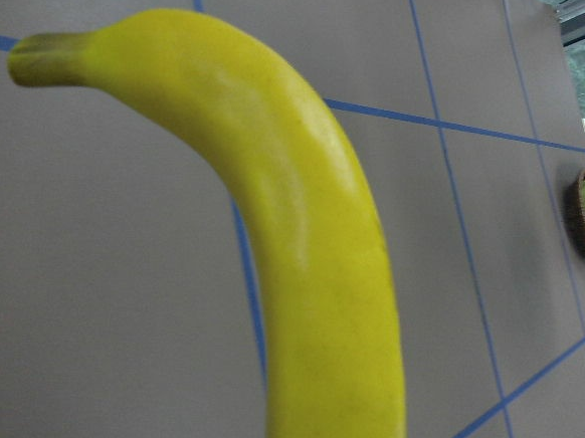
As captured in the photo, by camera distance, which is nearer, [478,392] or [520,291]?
[478,392]

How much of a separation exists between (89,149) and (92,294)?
10.0cm

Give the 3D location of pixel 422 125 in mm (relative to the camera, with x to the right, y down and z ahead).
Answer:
(179, -129, 642)

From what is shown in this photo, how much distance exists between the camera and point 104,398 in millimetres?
296

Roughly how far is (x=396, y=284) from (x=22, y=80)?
0.456m

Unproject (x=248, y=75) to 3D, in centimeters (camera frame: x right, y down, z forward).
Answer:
(-0.9, -3.1, 10.0)

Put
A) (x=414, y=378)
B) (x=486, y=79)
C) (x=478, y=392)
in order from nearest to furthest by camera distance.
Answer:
1. (x=414, y=378)
2. (x=478, y=392)
3. (x=486, y=79)

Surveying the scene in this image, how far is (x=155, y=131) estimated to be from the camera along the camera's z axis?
0.358m

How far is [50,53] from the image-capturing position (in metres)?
0.124

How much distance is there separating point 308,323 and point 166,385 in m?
0.266

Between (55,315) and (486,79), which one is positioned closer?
(55,315)

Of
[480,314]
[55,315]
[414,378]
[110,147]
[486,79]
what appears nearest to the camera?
[55,315]

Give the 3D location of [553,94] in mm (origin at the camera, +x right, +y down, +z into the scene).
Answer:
(603, -287, 1081)

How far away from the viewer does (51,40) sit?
125 mm

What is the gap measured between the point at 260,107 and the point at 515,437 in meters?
0.709

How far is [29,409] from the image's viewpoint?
268 millimetres

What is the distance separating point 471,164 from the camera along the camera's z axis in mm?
723

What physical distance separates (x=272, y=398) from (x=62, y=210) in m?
0.251

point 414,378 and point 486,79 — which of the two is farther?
point 486,79

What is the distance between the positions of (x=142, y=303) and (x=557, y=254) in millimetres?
838

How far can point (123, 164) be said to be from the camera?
335 mm

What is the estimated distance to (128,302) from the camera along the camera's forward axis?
12.54 inches

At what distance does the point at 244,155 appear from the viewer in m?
0.100
